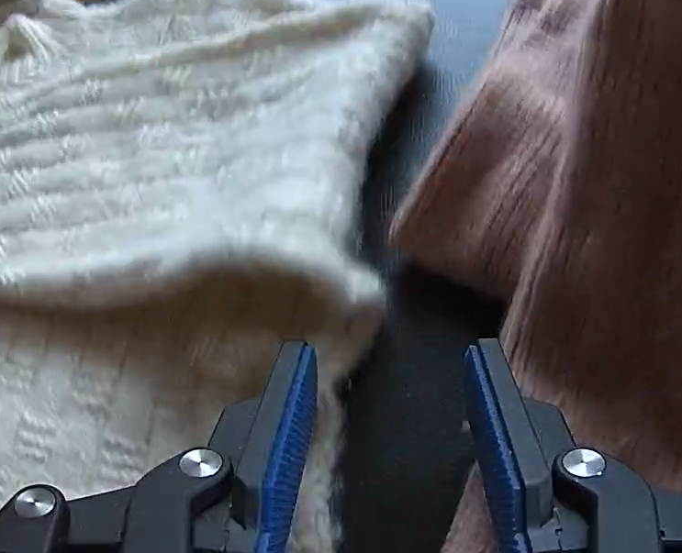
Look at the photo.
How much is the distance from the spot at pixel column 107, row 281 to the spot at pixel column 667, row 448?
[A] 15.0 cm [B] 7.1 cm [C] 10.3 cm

A

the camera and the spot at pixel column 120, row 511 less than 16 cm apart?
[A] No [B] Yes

B

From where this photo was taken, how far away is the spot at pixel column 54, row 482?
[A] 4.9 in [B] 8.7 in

A

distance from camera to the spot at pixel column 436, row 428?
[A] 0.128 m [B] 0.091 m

A

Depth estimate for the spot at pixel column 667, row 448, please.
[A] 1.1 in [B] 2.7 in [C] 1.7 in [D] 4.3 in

D

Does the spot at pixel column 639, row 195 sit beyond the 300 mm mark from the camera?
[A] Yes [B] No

B

